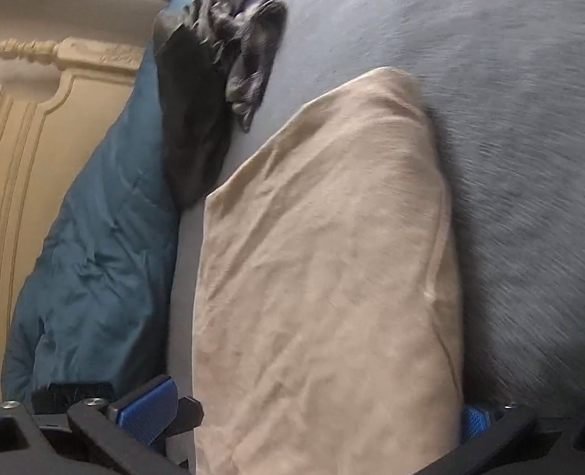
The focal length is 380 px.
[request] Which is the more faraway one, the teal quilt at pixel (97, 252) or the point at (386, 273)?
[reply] the teal quilt at pixel (97, 252)
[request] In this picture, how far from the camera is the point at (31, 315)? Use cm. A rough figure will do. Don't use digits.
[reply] eighty-two centimetres
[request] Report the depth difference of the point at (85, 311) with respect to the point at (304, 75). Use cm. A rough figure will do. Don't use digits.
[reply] thirty-seven centimetres
